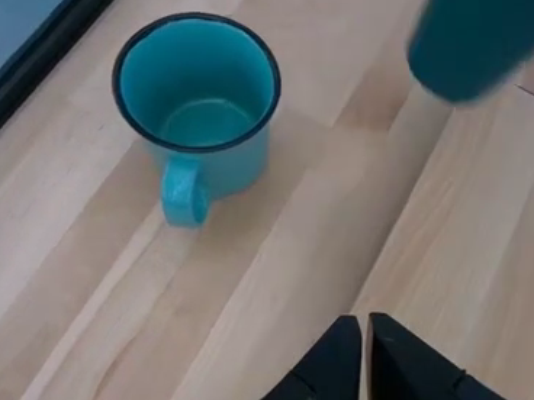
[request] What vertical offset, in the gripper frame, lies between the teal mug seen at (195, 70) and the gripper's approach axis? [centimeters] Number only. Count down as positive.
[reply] -7
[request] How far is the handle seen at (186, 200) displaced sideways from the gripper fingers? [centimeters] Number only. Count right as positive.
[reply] -10
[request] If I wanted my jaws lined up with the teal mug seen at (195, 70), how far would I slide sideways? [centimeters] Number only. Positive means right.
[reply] -11
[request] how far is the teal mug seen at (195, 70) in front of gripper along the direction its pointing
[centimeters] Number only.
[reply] 31
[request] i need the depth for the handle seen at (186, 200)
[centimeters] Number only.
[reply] 33
